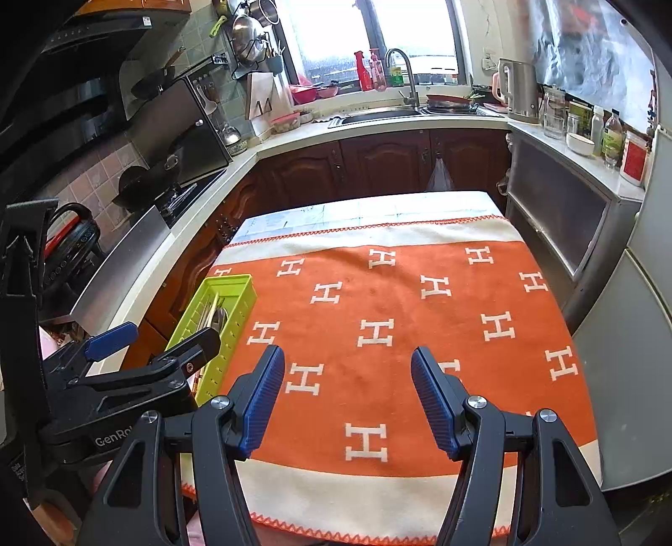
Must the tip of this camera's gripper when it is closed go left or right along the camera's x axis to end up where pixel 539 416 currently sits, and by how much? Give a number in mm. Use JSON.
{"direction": "right", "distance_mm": 65}

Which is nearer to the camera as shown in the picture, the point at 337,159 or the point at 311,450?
the point at 311,450

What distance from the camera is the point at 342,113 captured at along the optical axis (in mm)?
1196

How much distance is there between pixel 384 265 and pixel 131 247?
53.7cm

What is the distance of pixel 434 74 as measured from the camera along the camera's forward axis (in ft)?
3.426

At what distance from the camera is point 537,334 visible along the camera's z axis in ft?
0.922

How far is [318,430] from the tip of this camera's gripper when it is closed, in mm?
190

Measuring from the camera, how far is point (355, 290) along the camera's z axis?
0.406 meters

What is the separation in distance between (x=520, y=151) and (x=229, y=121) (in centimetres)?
128.8

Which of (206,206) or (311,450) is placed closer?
(311,450)

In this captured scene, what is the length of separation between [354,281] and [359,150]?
28.80 inches

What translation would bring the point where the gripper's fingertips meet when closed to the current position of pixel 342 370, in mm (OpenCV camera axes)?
(-8, 67, 187)

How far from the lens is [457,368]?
28.0 cm

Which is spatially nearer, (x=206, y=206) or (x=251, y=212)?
(x=206, y=206)

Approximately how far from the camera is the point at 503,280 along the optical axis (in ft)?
1.171

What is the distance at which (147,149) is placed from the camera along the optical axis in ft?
2.542

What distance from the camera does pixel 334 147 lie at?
0.912 metres

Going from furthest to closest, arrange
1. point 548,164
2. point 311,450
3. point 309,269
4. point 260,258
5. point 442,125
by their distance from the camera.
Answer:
point 442,125 > point 548,164 > point 260,258 > point 309,269 > point 311,450

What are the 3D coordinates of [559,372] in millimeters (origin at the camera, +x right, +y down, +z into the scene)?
(272, 107, 235)

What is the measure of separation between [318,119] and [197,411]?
57.97 inches

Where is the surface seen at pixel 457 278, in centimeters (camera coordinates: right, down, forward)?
(17.2, -1.7, 38.1)

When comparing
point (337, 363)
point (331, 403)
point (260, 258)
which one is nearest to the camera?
point (331, 403)

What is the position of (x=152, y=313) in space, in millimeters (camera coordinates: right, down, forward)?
(-415, 54, 434)

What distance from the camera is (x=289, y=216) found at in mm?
636

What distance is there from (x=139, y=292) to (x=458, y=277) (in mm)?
586

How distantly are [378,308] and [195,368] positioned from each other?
11.33 inches

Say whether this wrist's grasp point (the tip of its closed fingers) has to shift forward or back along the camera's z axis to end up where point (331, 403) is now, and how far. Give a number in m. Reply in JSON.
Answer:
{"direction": "forward", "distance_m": 0.158}
